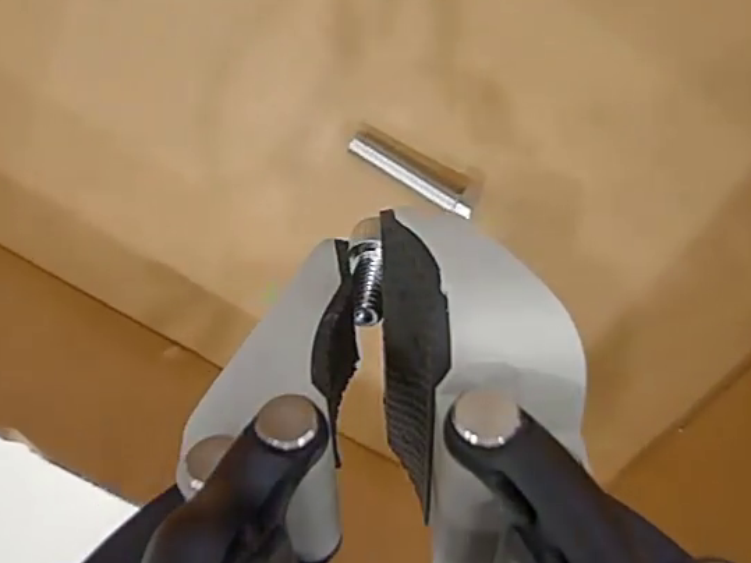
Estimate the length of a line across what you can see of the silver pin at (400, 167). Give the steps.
True span ≈ 4.0 cm
Opposite edges: (353, 137), (471, 213)
Span in the image = √((471 − 353)² + (213 − 137)²) = 140 px
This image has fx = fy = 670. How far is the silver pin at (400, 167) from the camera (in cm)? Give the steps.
Depth = focal length × true span ÷ span in the image = 670 × 4.0 ÷ 140 = 19.1 cm
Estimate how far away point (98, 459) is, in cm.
18.2
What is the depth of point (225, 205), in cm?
20.8
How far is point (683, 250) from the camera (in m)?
0.20
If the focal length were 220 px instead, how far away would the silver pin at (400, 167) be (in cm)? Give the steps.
Depth = focal length × true span ÷ span in the image = 220 × 4.0 ÷ 140 = 6.3 cm
